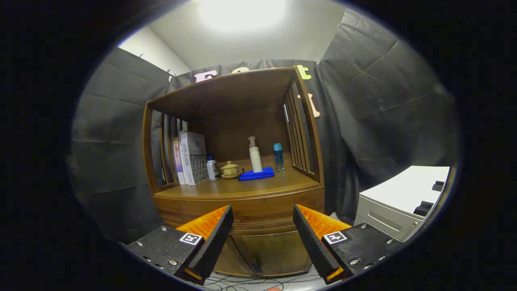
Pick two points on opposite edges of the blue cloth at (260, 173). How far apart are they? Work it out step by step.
Physical size ~ 13.9 cm
Edge pixels: (239, 178), (273, 170)
Size in pixels = sqrt((273 - 239)**2 + (178 - 170)**2) = 35 px
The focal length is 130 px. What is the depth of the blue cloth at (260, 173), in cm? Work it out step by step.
Distance = focal length * physical size / size in pixels = 130 * 13.9 / 35 = 51.6 cm
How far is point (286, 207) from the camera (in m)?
0.305
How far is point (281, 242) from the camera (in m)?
0.302
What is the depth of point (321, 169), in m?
0.300
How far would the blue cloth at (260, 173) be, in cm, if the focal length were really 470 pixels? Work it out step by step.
Distance = focal length * physical size / size in pixels = 470 * 13.9 / 35 = 186.7 cm
